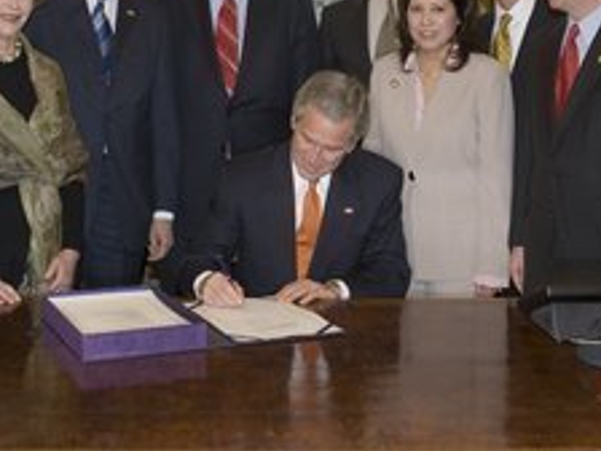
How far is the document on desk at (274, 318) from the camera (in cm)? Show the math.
Edges: (189, 306), (341, 331)
Actual size ~ 29.8 cm
Size in the image = sqrt((341 - 189)**2 + (331 - 306)**2) = 154 px
Focal length ~ 1310 px
Depth = focal length * actual size / size in the image = 1310 * 29.8 / 154 = 253.5 cm
